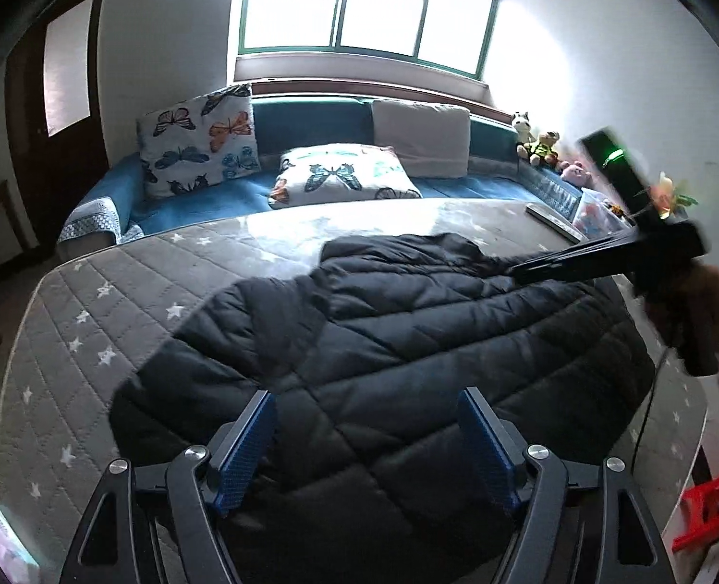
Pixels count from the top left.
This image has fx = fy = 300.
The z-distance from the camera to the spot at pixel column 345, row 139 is 64 inches.
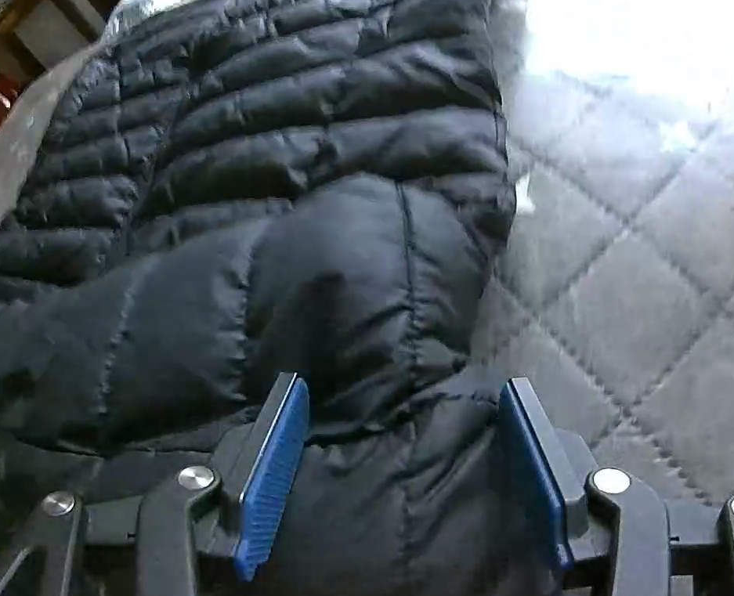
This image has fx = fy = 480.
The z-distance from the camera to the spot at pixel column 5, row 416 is 6 inches.
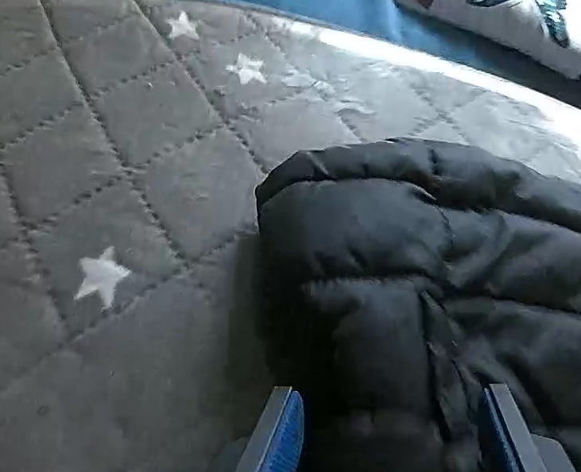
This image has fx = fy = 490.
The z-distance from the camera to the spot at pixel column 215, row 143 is 9 inches.
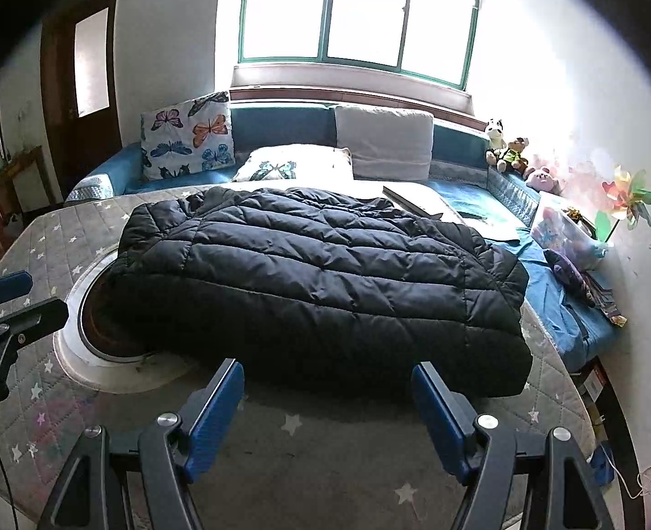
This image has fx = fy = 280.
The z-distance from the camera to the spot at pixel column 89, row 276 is 12 inches.
